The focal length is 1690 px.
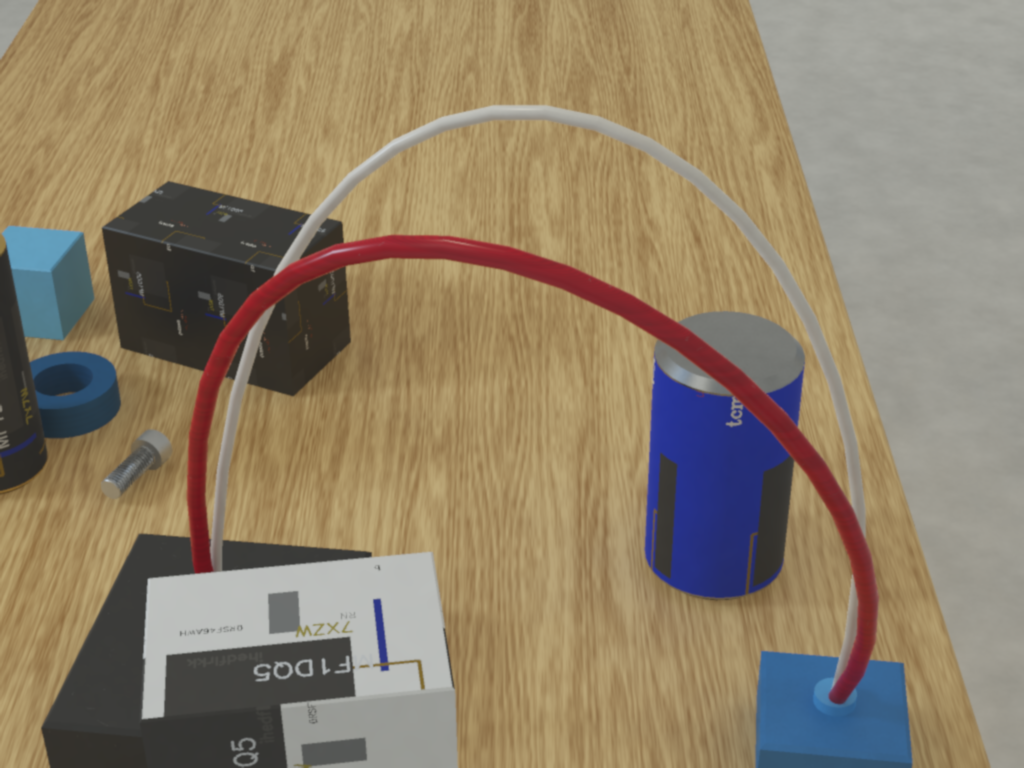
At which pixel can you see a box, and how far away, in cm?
[208,275], 90.8 cm

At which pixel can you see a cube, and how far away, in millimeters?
(49,279), 955 millimeters

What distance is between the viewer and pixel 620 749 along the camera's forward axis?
2.317 feet

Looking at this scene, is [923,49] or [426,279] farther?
[923,49]

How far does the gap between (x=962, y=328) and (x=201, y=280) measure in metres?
1.493

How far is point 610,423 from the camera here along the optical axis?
0.905m

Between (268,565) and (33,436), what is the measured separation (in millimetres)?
180

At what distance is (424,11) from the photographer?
4.608 ft

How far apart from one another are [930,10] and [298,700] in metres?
2.869

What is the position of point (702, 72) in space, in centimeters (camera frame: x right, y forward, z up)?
(14.6, 129.5, 23.9)

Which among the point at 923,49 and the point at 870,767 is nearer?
the point at 870,767

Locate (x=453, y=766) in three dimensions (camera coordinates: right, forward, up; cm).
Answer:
(-1.8, 52.7, -12.0)

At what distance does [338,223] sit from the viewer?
92.7cm

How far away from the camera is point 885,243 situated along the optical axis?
2.391 metres

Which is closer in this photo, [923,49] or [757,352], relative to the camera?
[757,352]

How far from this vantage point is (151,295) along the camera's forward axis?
93.6cm

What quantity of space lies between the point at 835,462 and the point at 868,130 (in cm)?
192.5

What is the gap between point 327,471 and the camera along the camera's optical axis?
870mm

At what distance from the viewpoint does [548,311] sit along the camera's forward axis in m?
1.002
